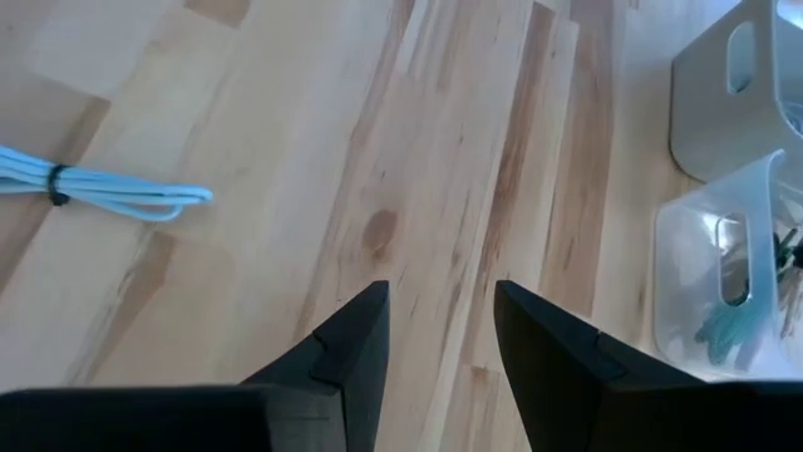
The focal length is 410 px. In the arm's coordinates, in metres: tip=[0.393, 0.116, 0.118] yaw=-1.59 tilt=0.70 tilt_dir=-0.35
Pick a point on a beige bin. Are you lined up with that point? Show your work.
Beige bin: pixel (737, 69)
Going straight down, the gripper lands at: (366, 324)
Gap right in the image ≈ 0.251 m
Gap up in the image ≈ 0.180 m
Image right, in the arm's axes = (cos(yaw), sin(yaw)) = (cos(-1.59), sin(-1.59)) = (-0.019, -1.000)
Image up, in the arm's axes = (-sin(yaw), cos(yaw)) = (1.000, -0.019)
Move = gap right × image right + gap up × image up = 0.251 × (-0.019, -1.000) + 0.180 × (1.000, -0.019) = (0.175, -0.254) m
Target = tip + move = (0.393, 0.116) + (0.175, -0.254) = (0.568, -0.138) m
Distance to move = √(0.175² + (-0.254)²) = 0.308 m
Lined up (within 0.02 m)? 0.308 ≥ 0.02, so no
